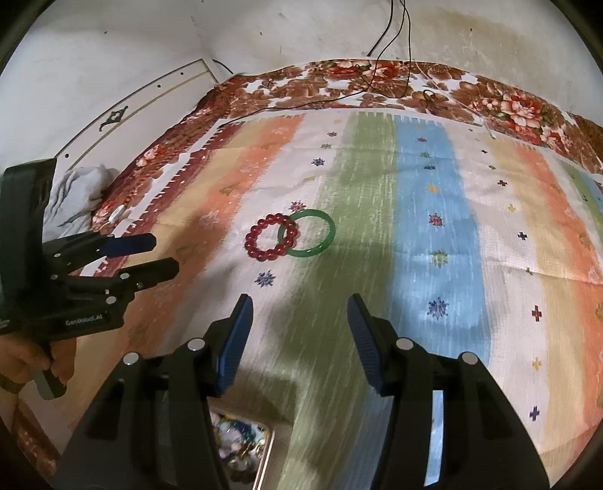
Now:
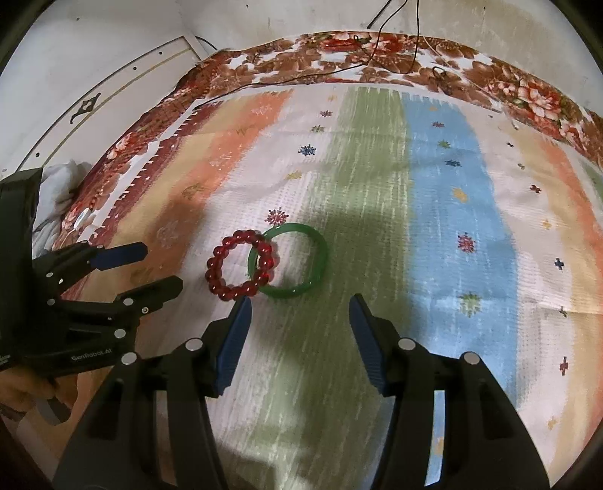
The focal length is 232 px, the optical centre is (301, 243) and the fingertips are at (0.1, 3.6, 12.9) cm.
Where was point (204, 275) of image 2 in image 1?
[243, 245]
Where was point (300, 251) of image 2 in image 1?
[315, 228]
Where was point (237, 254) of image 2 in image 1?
[268, 232]
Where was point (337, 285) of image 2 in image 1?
[342, 248]
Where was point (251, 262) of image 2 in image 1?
[280, 235]
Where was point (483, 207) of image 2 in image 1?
[452, 196]
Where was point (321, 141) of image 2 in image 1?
[329, 155]
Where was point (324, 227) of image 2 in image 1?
[332, 212]
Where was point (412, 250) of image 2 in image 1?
[395, 225]
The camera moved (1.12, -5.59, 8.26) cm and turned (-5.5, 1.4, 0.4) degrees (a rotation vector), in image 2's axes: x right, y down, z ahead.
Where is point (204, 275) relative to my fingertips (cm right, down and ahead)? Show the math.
Match in image 1: (243, 245)
Lens distortion: small
Corrected for the turn = (243, 245) rotated by (5.5, -1.4, -0.4) degrees = (237, 223)
Disparity in y = 223 - 275 = -52 px
Pixels from centre = 223 - 243 = -20 px
Depth = (focal length · move down - pixels from centre · move ahead) / disparity = (232 · (-5.59) - (-20) · 8.26) / (-52) = (-1296.88 - (-165.2)) / (-52) = -1131.68 / (-52) = 21.8 cm
Right of the camera ≈ -9.8 cm
Down from the camera ≈ 3.2 cm
Offset = (right, down, depth) - fingertips = (-9.8, 3.2, 21.8) - (0.1, 3.6, 12.9) = (-9.9, -0.4, 8.9) cm
Would closing now pinch that exact spot? no
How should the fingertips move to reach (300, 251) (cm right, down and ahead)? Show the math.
Match in image 1: (315, 228)
Lens distortion: small
Corrected for the turn = (315, 228) rotated by (5.5, -1.4, -0.4) degrees = (309, 205)
Disparity in y = 205 - 251 = -46 px
Pixels from centre = 205 - 243 = -38 px
Depth = (focal length · move down - pixels from centre · move ahead) / disparity = (232 · (-5.59) - (-38) · 8.26) / (-46) = (-1296.88 - (-313.88)) / (-46) = -983 / (-46) = 21.4 cm
Right of the camera = (x - centre x) · depth / focal length = (300 - 301) · 21.4 / 232 = -0.1 cm
Down from the camera = (y - centre y) · depth / focal length = (251 - 243) · 21.4 / 232 = 0.7 cm
Offset = (right, down, depth) - fingertips = (-0.1, 0.7, 21.4) - (0.1, 3.6, 12.9) = (-0.2, -2.9, 8.5) cm
Would closing now pinch that exact spot? no
